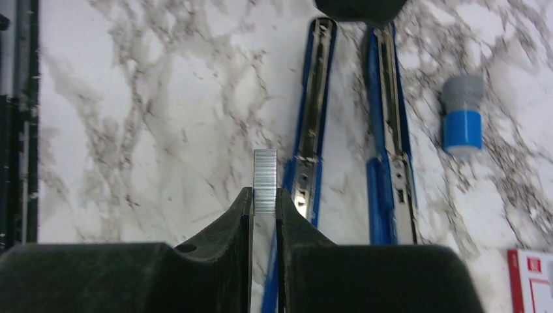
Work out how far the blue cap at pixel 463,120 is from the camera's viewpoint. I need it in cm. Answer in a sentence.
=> Measured from the camera, the blue cap at pixel 463,120 is 23.1 centimeters away.
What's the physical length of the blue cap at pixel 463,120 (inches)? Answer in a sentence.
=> The real-world length of the blue cap at pixel 463,120 comes to approximately 1.6 inches.
